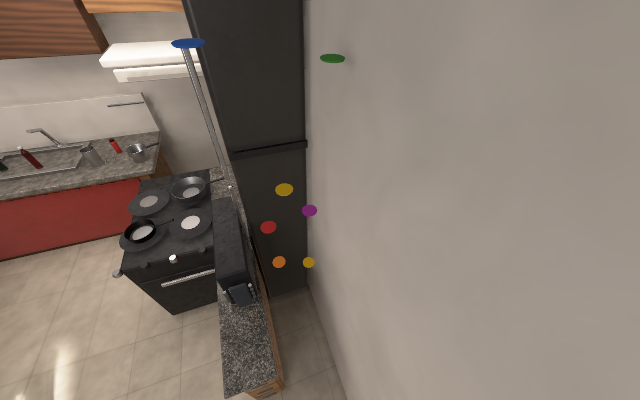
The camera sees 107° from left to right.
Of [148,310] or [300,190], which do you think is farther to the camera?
[148,310]

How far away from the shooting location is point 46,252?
107.48 inches

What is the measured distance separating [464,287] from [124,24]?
3.387 meters

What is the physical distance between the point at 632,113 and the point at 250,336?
1.601m

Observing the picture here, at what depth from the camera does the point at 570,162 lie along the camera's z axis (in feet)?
0.846

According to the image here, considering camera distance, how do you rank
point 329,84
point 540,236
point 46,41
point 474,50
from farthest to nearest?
1. point 46,41
2. point 329,84
3. point 474,50
4. point 540,236

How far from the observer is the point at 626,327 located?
0.246m

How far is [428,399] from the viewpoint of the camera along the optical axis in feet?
2.191

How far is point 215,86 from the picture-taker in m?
0.943

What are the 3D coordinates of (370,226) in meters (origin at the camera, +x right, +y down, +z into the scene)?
(0.163, 0.085, 0.769)

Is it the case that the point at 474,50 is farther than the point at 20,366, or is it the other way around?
the point at 20,366

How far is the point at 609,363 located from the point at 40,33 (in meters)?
3.366

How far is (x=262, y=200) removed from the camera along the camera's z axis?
4.750ft

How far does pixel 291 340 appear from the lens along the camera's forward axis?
217.3 centimetres

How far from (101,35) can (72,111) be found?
90.7 centimetres

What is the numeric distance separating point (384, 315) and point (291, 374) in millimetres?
1647

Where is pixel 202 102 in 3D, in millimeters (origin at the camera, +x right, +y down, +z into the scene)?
(-452, -375, 918)

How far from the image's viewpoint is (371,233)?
0.774 m

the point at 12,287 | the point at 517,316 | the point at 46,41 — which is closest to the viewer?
the point at 517,316

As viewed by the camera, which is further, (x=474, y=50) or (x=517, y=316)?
(x=517, y=316)

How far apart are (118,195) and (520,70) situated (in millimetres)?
3295

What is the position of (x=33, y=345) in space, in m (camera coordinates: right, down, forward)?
(-2.513, 1.276, 2.094)

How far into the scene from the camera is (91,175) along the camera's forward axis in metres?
2.323
